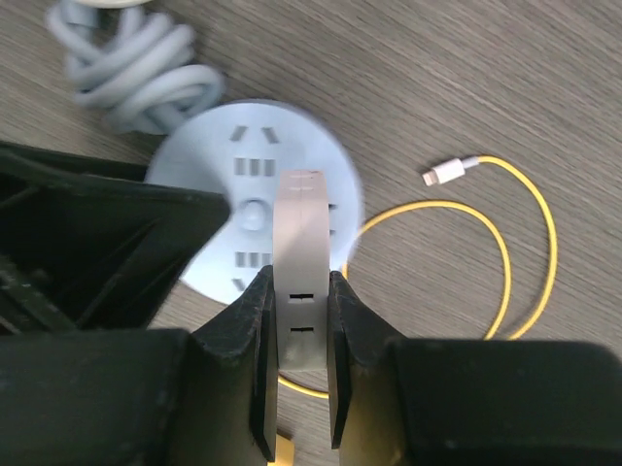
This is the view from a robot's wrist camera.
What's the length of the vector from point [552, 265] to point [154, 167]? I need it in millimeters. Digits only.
215
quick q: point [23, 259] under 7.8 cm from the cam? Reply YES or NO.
NO.
